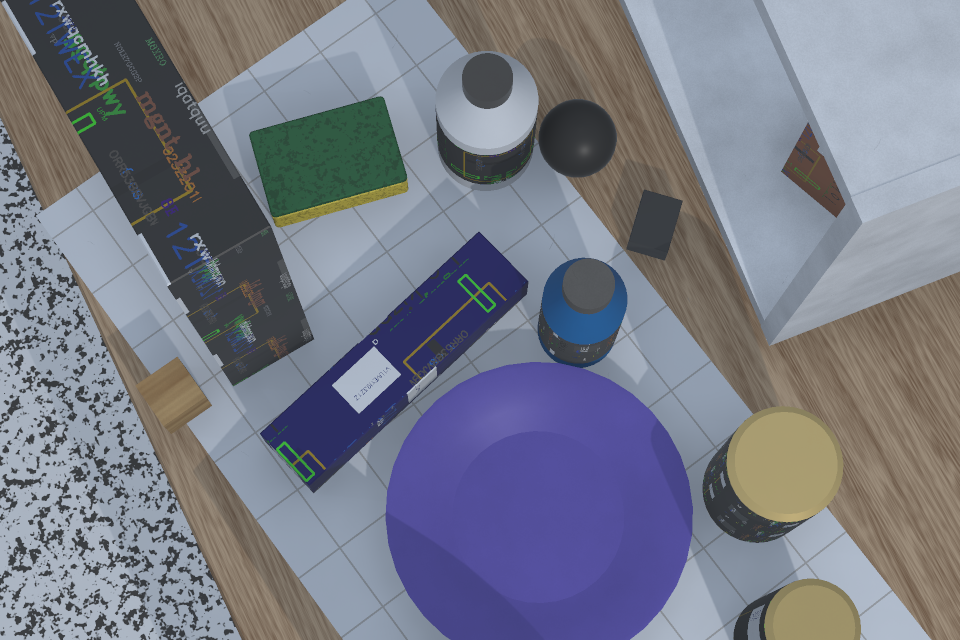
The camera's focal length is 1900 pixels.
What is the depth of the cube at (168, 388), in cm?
117.2
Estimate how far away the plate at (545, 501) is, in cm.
116.5
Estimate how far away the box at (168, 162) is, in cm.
95.0
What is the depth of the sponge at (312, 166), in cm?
120.3
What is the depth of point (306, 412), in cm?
115.9
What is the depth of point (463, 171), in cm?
119.8
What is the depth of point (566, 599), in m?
1.168
